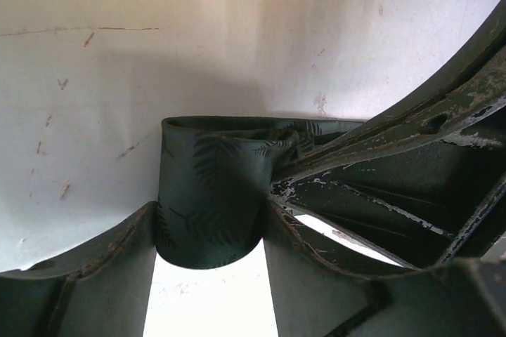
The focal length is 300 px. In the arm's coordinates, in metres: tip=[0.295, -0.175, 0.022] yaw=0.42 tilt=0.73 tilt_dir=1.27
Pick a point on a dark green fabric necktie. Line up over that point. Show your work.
Dark green fabric necktie: pixel (225, 152)
Where the gripper would land: (206, 205)
Offset right in the picture ≈ -0.006 m, ignoring height (the point only appears right of the landing spot because of the viewpoint)
Offset up in the picture ≈ 0.034 m
Picture right, in the arm's axes = (cos(yaw), sin(yaw)) = (cos(0.42), sin(0.42)) = (0.913, 0.408)
Picture up, in the arm's axes = (-sin(yaw), cos(yaw)) = (-0.408, 0.913)
Move = offset right × picture right + offset up × picture up = -0.006 × (0.913, 0.408) + 0.034 × (-0.408, 0.913) = (-0.019, 0.029) m
Goal = tip + move = (0.295, -0.175) + (-0.019, 0.029) = (0.276, -0.146) m
Distance to move = √((-0.019)² + 0.029²) = 0.035 m
Lined up before the move (within 0.02 m)? 0.035 ≥ 0.02, so no
